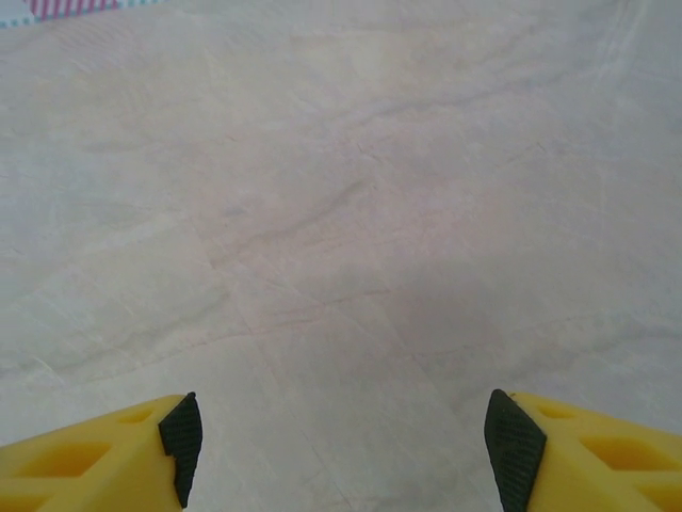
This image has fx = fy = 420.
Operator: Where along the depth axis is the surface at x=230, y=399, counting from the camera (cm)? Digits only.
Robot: 18.5
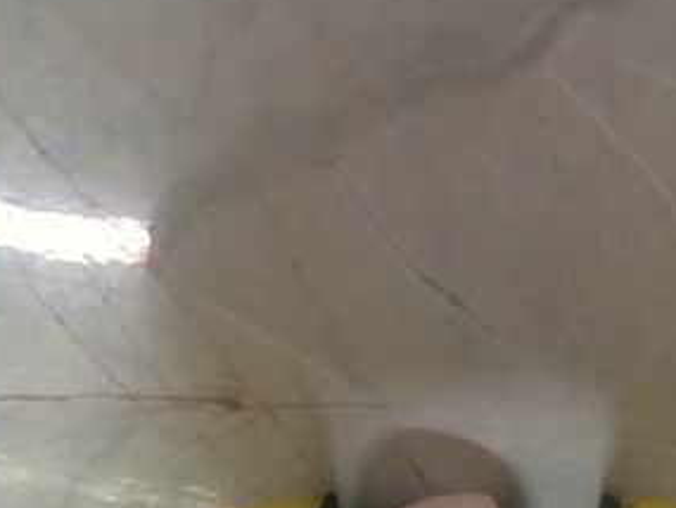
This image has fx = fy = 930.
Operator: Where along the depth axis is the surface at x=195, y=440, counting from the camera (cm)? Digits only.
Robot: 9.2
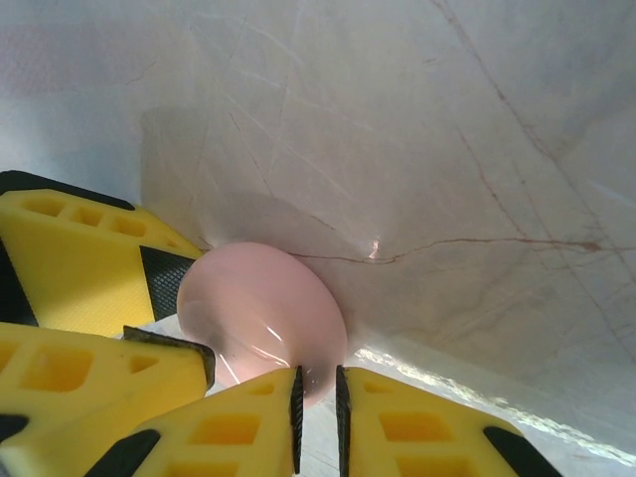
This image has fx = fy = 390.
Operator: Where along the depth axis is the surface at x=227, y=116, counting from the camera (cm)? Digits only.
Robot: 9.6
